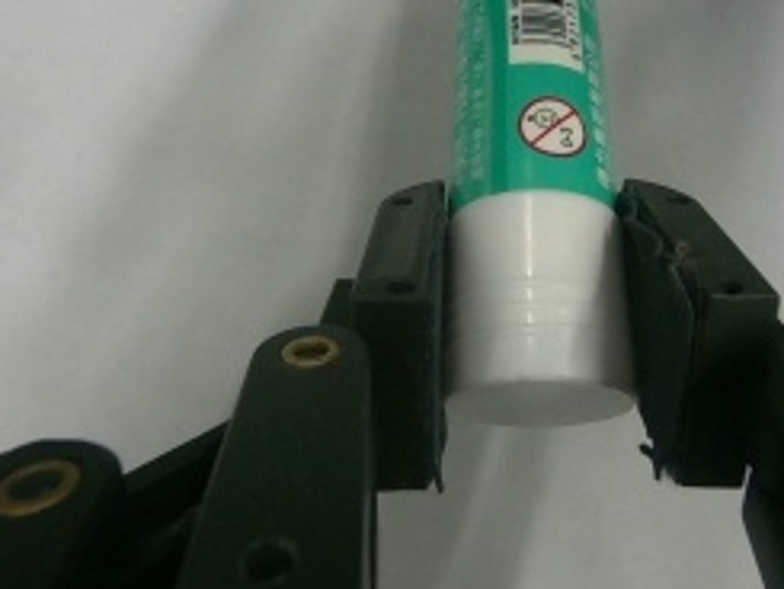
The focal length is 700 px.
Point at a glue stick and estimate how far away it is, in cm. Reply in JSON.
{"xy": [539, 353], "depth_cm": 7.2}
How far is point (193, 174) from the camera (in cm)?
15.8
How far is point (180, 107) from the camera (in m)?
0.164
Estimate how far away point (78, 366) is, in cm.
14.1
